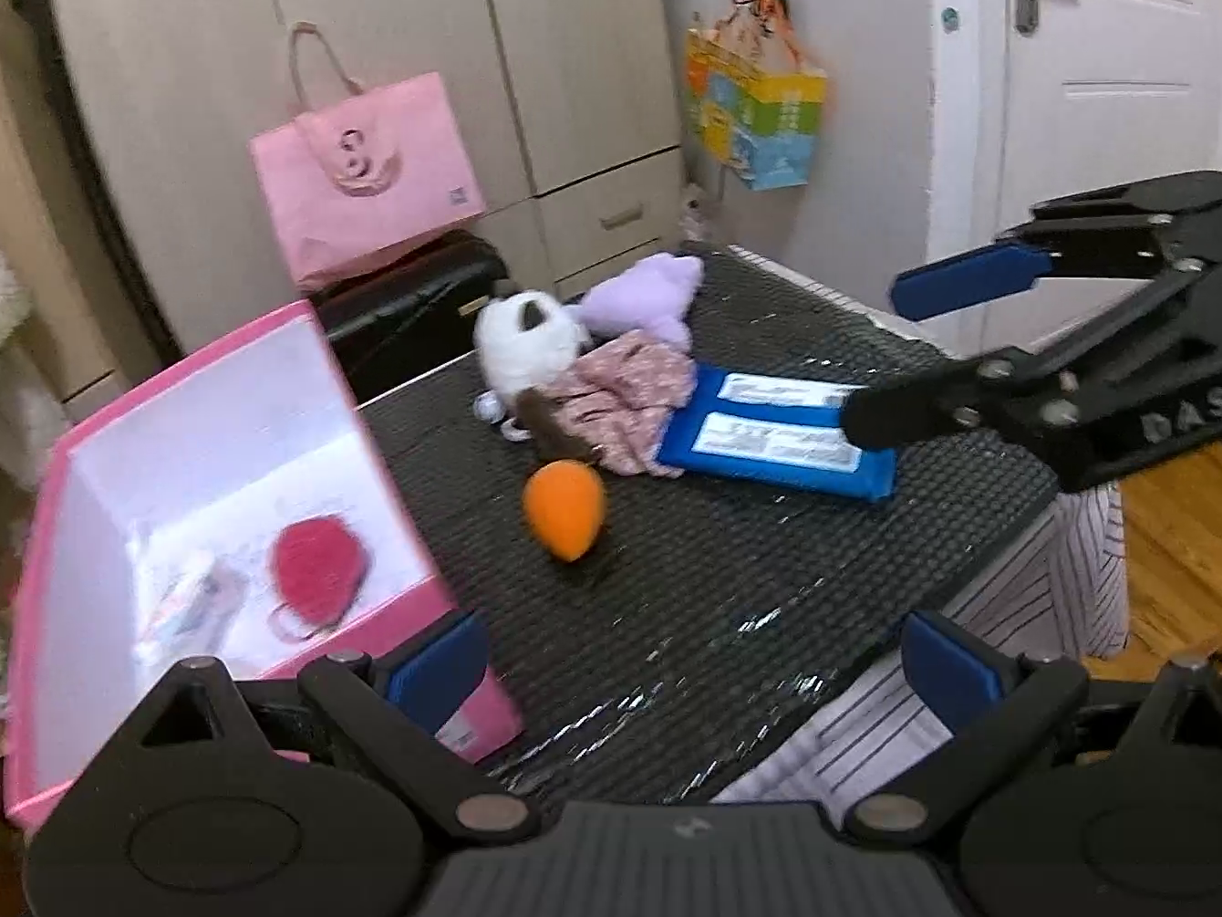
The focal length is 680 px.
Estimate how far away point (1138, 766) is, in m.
0.058
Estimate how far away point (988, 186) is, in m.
0.880
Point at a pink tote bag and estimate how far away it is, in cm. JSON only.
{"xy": [371, 175], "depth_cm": 88.3}
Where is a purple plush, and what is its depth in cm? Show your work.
Location: (650, 298)
Edges: (591, 288), (690, 304)
Apparent span = √((690 - 591)² + (304 - 288)²) = 100 px
Physical span ≈ 7.3 cm
Depth = focal length · physical span / apparent span = 680 · 7.3 / 100 = 49.6 cm
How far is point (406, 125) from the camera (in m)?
0.889
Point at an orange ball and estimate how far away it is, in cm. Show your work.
Location: (564, 500)
Edges: (535, 537), (598, 474)
Apparent span = √((598 - 535)² + (537 - 474)²) = 89 px
Physical span ≈ 4.6 cm
Depth = focal length · physical span / apparent span = 680 · 4.6 / 89 = 35.1 cm
